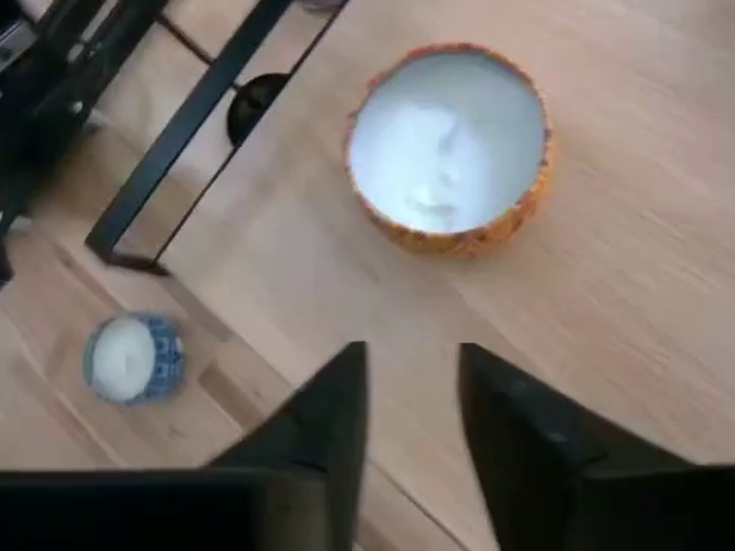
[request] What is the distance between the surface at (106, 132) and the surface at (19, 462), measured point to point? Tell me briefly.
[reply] Approximately 11 inches.
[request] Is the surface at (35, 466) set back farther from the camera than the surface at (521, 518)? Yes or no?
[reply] Yes.
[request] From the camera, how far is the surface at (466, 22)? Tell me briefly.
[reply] Looks like 7 inches.
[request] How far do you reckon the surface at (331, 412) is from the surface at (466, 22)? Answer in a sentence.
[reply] That's roughly 6 inches.
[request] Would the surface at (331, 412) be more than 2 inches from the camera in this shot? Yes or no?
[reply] Yes.
